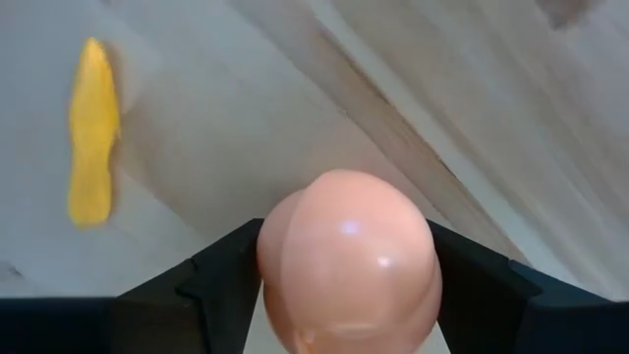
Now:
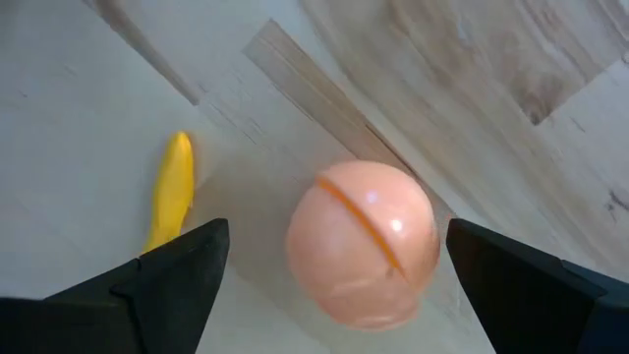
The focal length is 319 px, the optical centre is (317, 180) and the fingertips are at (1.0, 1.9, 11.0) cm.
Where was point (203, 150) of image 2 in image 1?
[125, 65]
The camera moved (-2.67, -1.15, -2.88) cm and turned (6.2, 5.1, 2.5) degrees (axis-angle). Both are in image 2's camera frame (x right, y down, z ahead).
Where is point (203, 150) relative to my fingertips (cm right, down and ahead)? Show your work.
Match in image 1: (125, 65)
Lens distortion: small
Without the rotation = (125, 65) rotated by (-6.2, -5.1, -2.5) degrees = (87, 106)
Parallax in x = 87 - 203 = -116 px
Pixels from centre = 87 - 317 = -230 px
Depth = (focal length * move right - pixels from centre * move ahead) / parallax = (319 * (-2.67) - (-230) * (-2.88)) / (-116) = (-851.73 - 662.4) / (-116) = -1514.13 / (-116) = 13.1 cm
Right of the camera = (x - centre x) * depth / focal length = (203 - 317) * 13.1 / 319 = -4.7 cm
Down from the camera = (y - centre y) * depth / focal length = (150 - 180) * 13.1 / 319 = -1.2 cm
Offset = (right, down, depth) - fingertips = (-4.7, -1.2, 13.1) - (1.0, 1.9, 11.0) = (-5.7, -3.1, 2.1) cm
Between the fingers? no
